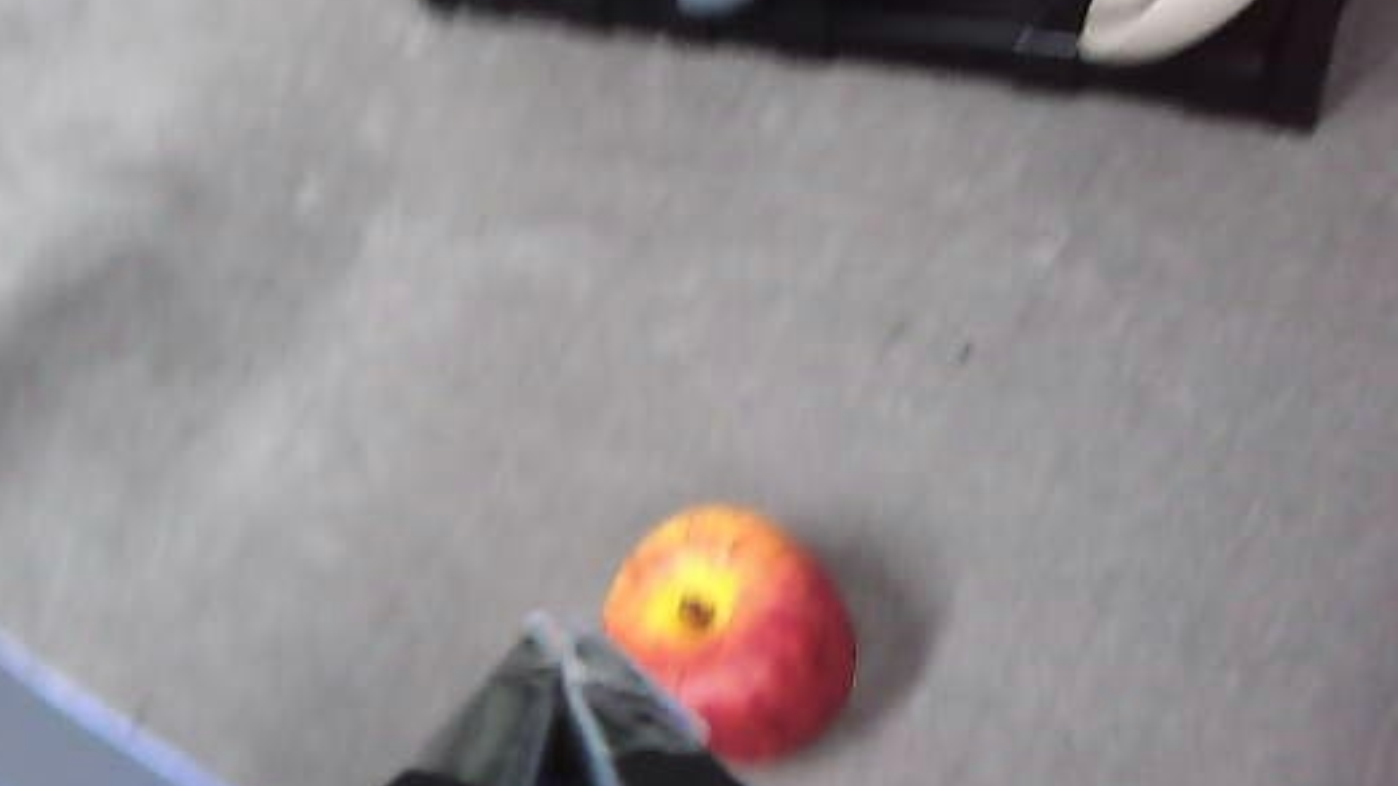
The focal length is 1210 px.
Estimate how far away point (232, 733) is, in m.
0.440
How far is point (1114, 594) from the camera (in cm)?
36.0
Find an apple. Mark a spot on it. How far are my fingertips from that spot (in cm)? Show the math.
Where the fingertips would meet: pixel (559, 658), depth ≈ 13.4 cm
Apple: pixel (728, 610), depth ≈ 33.2 cm
Ahead = object depth - fingertip depth = 33.2 - 13.4 = 19.8 cm
Right of the fingertips ≈ 4.6 cm
Down from the fingertips ≈ 2.5 cm
Distance = √(ahead² + right² + down²) = √(19.8² + 4.6² + 2.5²) = 20.5 cm
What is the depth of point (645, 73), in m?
0.540
